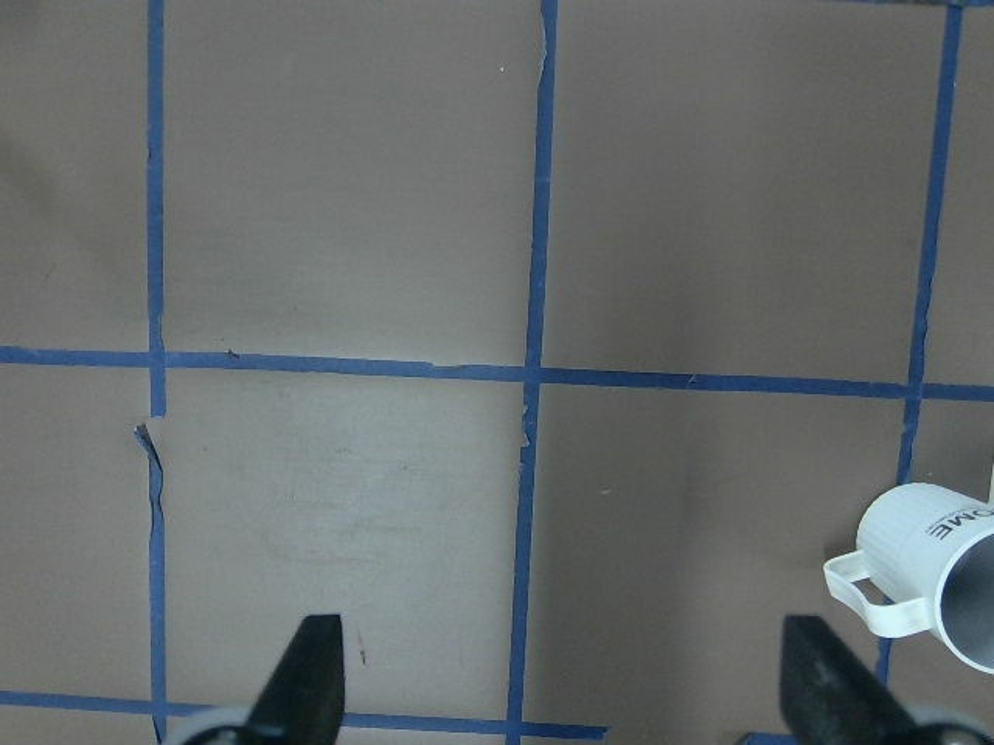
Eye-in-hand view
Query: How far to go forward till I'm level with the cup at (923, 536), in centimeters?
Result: Approx. 23.3 cm.
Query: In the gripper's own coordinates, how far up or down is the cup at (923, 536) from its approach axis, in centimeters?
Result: 5.8 cm down.
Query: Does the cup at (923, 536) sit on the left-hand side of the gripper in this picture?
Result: No.
